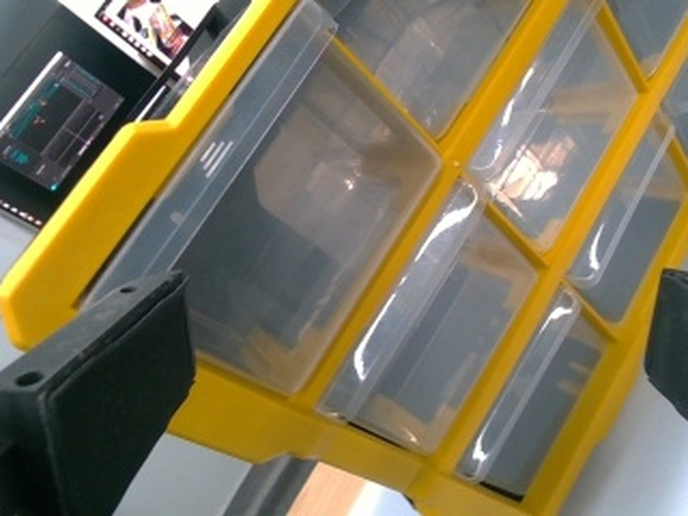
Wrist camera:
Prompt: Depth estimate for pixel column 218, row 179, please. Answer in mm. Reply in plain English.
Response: Measured from the camera, pixel column 218, row 179 is 144 mm away.

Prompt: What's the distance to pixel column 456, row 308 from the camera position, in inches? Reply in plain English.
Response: From the viewpoint of this photo, pixel column 456, row 308 is 8.7 in away.

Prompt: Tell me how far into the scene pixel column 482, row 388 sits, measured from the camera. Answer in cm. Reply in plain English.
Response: From the viewpoint of this photo, pixel column 482, row 388 is 23.5 cm away.

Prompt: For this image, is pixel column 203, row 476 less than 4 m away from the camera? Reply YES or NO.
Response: YES

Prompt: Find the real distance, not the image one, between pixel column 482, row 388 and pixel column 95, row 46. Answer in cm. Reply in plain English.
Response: A straight line from pixel column 482, row 388 to pixel column 95, row 46 would be 157.3 cm long.

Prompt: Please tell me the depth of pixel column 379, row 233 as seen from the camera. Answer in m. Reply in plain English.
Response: Along the camera's viewing axis, pixel column 379, row 233 is 0.183 m out.

